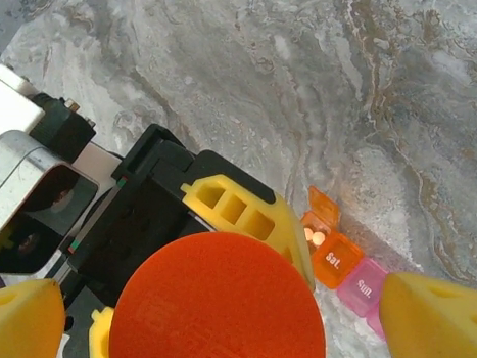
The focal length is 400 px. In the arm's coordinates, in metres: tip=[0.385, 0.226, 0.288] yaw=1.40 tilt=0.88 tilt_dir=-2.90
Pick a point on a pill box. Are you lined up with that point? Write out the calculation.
Pill box: pixel (346, 269)
Going straight down, the gripper lands at: (221, 294)
Error right in the picture ≈ -0.010 m (measured in the arm's xy plane; from this camera angle, the point appears right of the landing spot)
Error up in the picture ≈ 0.012 m
Picture right, in the arm's axes = (cos(yaw), sin(yaw)) = (cos(1.40), sin(1.40)) = (0.170, 0.985)
Picture up, in the arm's axes = (-sin(yaw), cos(yaw)) = (-0.985, 0.170)
Move = error right × picture right + error up × picture up = -0.010 × (0.170, 0.985) + 0.012 × (-0.985, 0.170) = (-0.014, -0.008) m
New position = tip + move = (0.385, 0.226) + (-0.014, -0.008) = (0.371, 0.218) m
Length of the move = √((-0.014)² + (-0.008)²) = 0.016 m
Lined up (within 0.02 m)? 0.016 < 0.02, so yes
